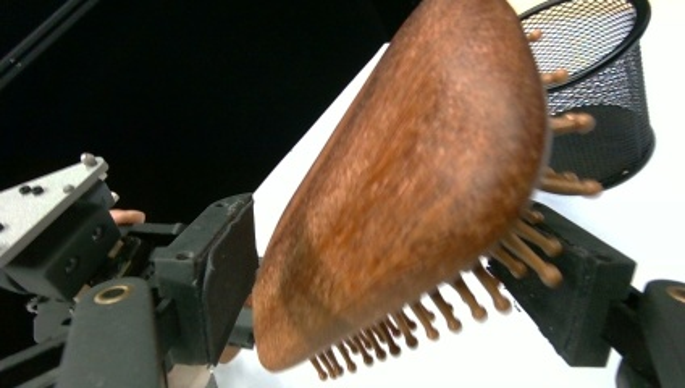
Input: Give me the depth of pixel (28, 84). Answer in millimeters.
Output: 884 mm from the camera.
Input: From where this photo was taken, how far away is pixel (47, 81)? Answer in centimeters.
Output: The camera is 90 cm from pixel (47, 81).
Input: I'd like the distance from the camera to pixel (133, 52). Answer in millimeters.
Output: 987 mm.
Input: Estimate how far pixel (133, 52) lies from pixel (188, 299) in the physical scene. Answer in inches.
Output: That's roughly 45 in.
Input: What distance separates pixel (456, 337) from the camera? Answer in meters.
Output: Roughly 0.23 m.
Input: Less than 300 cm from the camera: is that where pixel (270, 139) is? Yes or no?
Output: yes
